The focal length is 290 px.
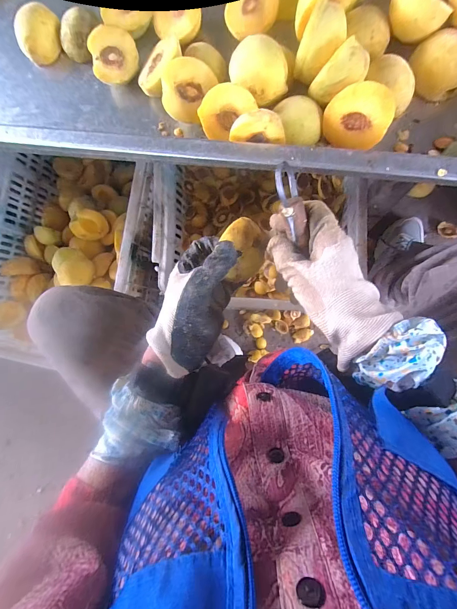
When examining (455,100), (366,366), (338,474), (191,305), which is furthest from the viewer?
(455,100)

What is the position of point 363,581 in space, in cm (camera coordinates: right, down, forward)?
(5.2, 10.8, 11.1)

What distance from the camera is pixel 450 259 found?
0.36m

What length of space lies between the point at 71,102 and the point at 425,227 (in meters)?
0.76

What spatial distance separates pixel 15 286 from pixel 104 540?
63.7cm

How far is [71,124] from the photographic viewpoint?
1.382 ft

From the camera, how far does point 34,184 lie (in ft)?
2.32

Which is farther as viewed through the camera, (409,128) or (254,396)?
(409,128)

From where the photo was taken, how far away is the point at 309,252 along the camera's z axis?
0.866ft

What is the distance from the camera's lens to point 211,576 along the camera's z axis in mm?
147

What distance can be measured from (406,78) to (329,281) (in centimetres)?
25.8

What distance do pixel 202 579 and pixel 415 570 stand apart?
10.0 centimetres

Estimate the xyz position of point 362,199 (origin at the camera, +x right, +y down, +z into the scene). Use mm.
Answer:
(217, -169, 464)

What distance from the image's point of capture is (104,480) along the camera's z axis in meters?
0.26

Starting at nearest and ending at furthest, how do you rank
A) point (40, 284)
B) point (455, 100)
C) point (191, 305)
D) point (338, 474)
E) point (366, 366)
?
point (338, 474) → point (366, 366) → point (191, 305) → point (455, 100) → point (40, 284)

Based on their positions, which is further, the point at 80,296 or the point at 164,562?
the point at 80,296

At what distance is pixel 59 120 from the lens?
16.79 inches

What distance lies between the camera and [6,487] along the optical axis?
0.84m

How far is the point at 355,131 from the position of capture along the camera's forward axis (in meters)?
0.32

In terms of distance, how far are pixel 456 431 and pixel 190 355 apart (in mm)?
233

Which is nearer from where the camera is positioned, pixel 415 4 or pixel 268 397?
pixel 268 397

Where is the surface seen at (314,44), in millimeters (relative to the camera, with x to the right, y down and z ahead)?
(92, -275, 304)

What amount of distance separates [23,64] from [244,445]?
0.63 meters
